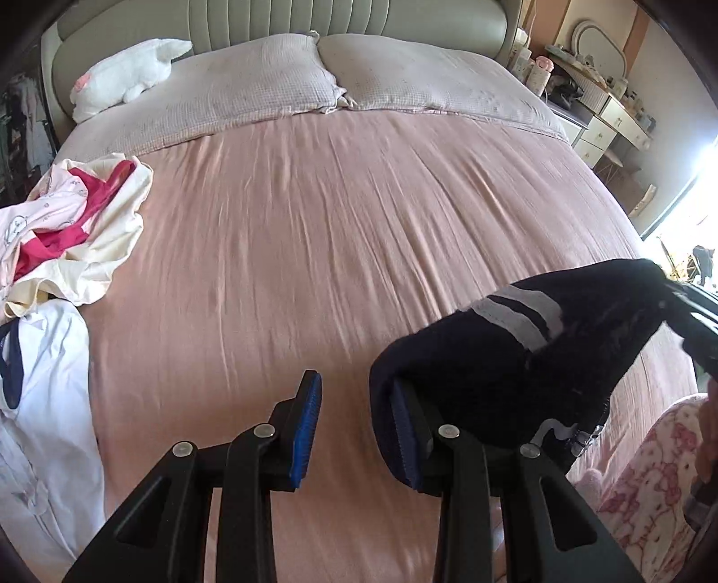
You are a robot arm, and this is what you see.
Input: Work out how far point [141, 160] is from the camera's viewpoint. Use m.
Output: About 0.298 metres.
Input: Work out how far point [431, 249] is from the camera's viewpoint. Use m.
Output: About 0.268 metres.
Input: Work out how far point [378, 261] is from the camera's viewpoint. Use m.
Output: About 0.253 metres.
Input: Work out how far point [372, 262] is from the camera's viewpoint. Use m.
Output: About 0.252 metres.
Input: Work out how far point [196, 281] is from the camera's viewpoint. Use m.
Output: About 0.226 metres.
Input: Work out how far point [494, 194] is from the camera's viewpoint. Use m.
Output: About 0.329 metres.
